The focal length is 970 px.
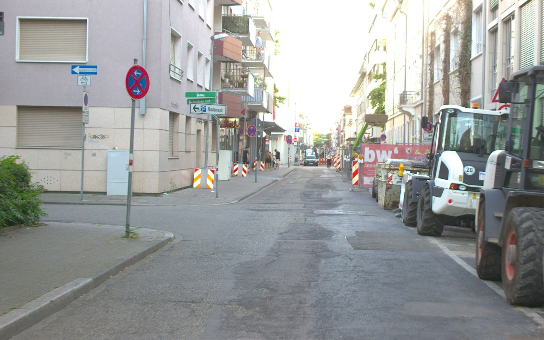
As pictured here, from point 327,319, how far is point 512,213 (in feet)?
10.2

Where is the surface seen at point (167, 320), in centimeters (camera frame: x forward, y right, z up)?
(844, -89, -133)

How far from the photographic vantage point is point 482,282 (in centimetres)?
1125

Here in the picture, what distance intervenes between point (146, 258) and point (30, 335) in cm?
570

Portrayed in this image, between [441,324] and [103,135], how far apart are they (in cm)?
2344

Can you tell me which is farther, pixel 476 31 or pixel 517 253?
pixel 476 31

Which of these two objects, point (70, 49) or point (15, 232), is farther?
point (70, 49)

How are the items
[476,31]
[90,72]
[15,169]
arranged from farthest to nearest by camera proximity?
[476,31] → [90,72] → [15,169]

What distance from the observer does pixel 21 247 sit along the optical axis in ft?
43.1

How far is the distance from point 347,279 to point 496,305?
2024 mm

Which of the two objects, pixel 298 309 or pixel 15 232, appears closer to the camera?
pixel 298 309

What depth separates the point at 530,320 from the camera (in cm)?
861

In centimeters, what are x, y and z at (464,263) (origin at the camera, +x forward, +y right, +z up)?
(1308, 262, -130)

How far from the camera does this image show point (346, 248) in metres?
14.8

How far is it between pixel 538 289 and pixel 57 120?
23530 millimetres

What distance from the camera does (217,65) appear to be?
144ft

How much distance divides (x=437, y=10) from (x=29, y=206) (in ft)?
154

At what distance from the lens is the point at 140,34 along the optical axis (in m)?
30.6

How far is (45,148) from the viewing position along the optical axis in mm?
30861

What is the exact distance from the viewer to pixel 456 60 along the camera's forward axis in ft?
164

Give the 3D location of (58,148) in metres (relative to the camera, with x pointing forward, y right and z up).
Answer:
(30.84, -6.74, 0.56)

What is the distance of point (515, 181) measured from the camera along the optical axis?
38.6 ft

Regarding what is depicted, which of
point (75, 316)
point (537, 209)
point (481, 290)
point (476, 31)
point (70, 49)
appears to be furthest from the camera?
point (476, 31)
